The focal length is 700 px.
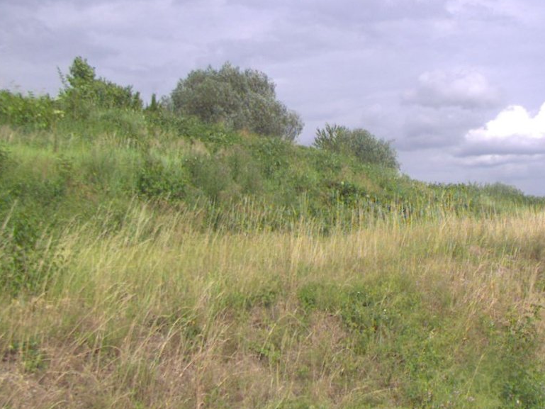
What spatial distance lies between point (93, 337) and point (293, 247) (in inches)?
173

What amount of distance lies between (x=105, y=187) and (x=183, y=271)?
6030 millimetres

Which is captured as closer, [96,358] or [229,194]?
[96,358]

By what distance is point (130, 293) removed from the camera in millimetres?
7313

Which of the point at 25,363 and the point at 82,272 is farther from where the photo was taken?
the point at 82,272

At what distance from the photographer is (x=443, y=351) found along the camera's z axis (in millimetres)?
7667

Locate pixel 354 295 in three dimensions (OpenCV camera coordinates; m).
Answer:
(0.97, 1.03, 8.22)

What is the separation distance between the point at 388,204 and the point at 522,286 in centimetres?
878

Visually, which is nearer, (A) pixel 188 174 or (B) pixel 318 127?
(A) pixel 188 174

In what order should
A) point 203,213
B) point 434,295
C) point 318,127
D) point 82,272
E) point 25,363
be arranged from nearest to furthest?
point 25,363 < point 82,272 < point 434,295 < point 203,213 < point 318,127

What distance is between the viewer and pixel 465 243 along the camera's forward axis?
12.4 metres

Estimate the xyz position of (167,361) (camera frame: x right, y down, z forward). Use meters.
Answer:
(-0.89, 1.30, 6.05)

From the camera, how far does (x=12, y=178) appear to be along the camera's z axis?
1270cm

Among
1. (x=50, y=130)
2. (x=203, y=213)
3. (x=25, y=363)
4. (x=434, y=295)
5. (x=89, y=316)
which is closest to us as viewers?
(x=25, y=363)

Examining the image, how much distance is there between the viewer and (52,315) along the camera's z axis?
601 cm

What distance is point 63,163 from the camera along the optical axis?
562 inches

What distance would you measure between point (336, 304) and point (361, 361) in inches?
41.9

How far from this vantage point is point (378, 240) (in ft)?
37.3

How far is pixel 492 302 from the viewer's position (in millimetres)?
9652

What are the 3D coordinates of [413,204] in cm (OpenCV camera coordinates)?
(399, 1, 1961)

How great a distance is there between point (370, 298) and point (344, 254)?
233cm

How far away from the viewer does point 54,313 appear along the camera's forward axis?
616 centimetres

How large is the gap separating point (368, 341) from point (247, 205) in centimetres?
828
